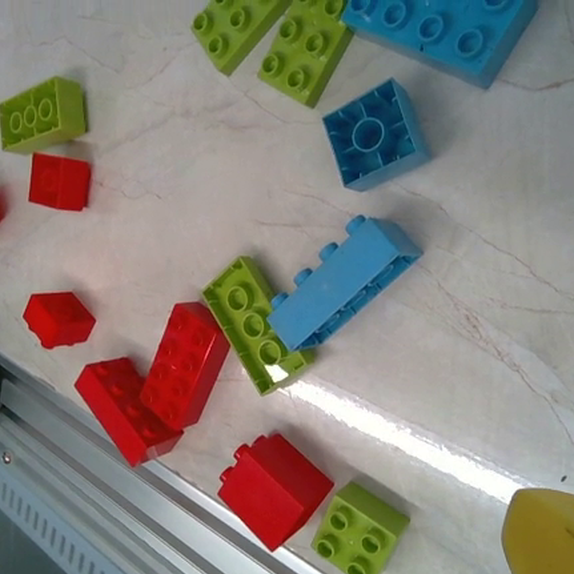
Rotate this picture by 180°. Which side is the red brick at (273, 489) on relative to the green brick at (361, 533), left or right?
right
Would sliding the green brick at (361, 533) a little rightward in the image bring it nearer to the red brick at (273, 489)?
no
